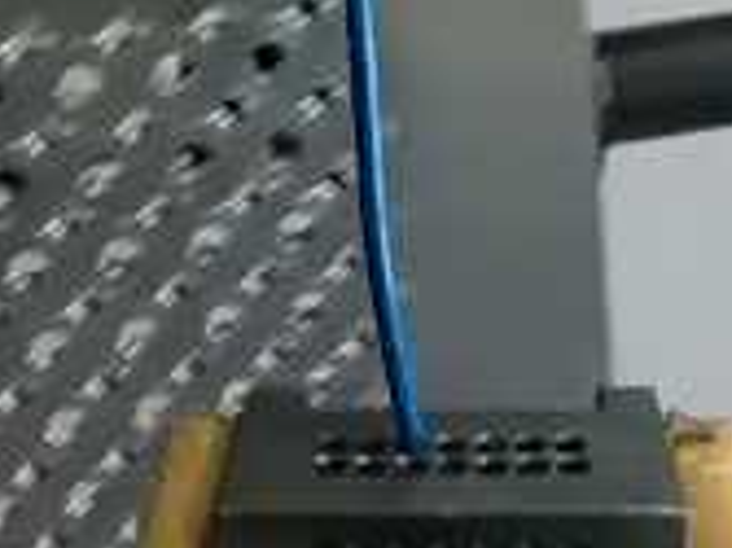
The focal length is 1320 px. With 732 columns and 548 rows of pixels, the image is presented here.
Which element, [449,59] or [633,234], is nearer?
[449,59]

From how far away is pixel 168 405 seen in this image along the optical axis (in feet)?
1.026

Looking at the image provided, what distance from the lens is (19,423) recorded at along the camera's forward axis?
12.19 inches

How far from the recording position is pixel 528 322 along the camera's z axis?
315 mm

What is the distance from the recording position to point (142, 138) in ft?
0.945

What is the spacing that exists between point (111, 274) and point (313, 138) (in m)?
0.055

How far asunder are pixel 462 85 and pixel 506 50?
1.2cm

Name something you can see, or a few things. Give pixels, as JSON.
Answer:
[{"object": "blue cable", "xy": [370, 107]}]

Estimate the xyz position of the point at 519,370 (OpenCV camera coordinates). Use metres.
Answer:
(0.037, 0.024, 0.319)

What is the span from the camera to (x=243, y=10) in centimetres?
28.0

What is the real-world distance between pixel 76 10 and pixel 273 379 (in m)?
0.095

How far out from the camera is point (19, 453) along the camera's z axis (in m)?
0.313

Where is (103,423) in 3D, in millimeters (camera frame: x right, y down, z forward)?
(-61, 35, 312)

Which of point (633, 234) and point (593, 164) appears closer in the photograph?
point (593, 164)

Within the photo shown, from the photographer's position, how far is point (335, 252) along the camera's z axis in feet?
0.993

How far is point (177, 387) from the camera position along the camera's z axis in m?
0.311

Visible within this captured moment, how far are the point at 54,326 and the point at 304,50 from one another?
0.276 feet

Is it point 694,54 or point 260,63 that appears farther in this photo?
point 694,54
